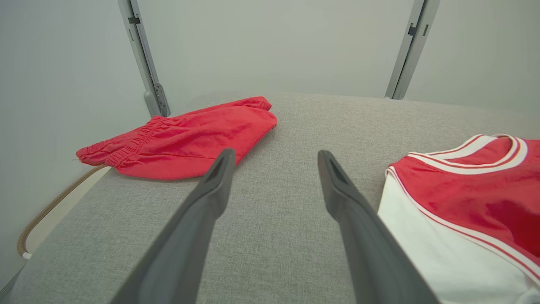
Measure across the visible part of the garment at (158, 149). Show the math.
Physical size ~ 28.4 cm
Edge pixels: (87, 163), (273, 127)
Size in the image = sqrt((273 - 87)**2 + (163 - 127)**2) = 189 px
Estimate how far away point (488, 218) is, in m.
0.183
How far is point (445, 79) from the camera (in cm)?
74.2
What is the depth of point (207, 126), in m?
0.281
